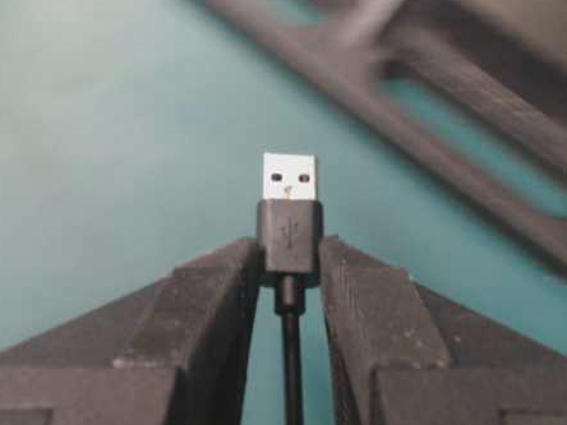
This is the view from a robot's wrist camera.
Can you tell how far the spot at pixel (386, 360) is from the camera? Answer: roughly 9.1 cm
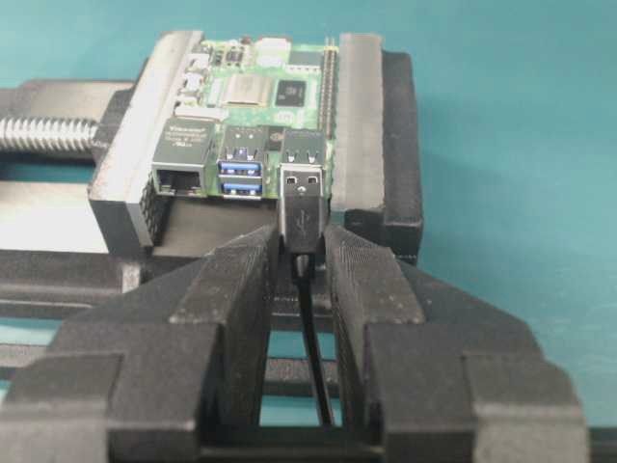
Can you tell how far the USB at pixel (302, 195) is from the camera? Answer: roughly 18.5 cm
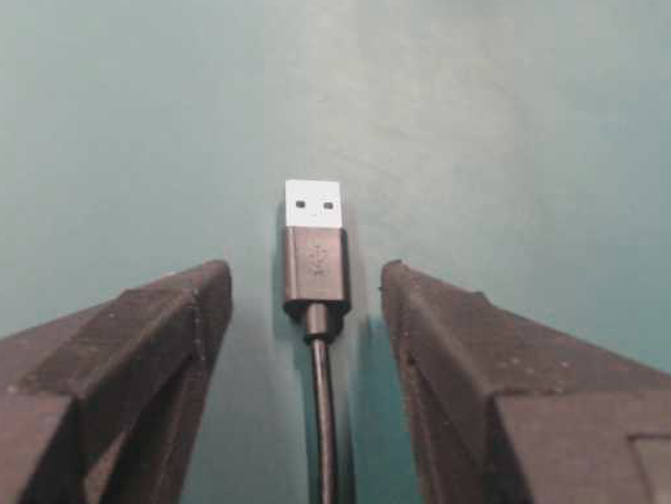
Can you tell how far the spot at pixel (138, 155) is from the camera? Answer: roughly 15.8 cm
